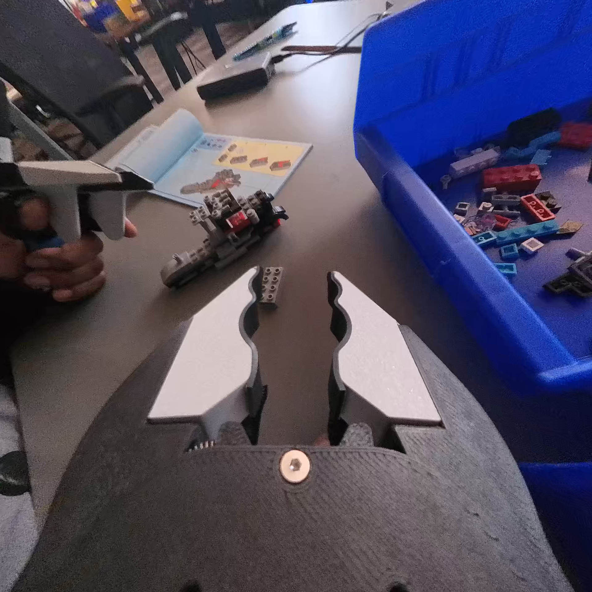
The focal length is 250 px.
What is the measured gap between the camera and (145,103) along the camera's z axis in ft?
3.729

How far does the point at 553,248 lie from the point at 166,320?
292 millimetres

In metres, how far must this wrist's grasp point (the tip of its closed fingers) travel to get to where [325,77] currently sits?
0.363

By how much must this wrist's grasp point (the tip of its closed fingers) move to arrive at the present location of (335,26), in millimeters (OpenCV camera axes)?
(70, -458, 282)

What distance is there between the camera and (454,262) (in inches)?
4.77

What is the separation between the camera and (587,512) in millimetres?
75

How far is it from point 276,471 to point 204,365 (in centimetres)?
3.8

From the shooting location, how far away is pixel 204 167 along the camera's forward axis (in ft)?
1.077

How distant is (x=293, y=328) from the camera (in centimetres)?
18.5

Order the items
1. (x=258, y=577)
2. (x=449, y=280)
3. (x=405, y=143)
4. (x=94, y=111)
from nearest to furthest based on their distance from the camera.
(x=258, y=577) → (x=449, y=280) → (x=405, y=143) → (x=94, y=111)

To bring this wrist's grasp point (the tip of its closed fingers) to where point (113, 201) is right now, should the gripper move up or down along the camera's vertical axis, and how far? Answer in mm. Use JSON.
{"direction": "up", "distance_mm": 72}

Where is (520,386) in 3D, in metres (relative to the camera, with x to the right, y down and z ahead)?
(0.093, 0.037, 0.102)

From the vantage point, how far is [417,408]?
0.066 meters

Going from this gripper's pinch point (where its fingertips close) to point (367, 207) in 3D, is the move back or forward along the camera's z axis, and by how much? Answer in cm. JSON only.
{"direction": "forward", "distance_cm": 6.7}

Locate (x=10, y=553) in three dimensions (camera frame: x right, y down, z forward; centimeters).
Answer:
(-17.5, 15.8, 15.3)

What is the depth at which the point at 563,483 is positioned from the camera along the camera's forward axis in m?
0.078

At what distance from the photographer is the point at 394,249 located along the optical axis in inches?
7.57

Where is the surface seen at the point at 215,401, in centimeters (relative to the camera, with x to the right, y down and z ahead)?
(-2.1, 2.8, 6.6)

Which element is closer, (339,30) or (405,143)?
(405,143)

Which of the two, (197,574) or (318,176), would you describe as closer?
(197,574)

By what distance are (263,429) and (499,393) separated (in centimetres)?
13.6

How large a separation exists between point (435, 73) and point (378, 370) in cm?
21.6

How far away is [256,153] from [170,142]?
0.131 meters

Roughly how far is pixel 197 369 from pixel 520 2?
0.277 meters

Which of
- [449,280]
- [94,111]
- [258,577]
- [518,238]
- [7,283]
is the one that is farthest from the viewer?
[94,111]

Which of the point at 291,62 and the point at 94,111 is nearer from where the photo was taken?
the point at 291,62

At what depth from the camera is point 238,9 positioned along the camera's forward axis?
1008 mm
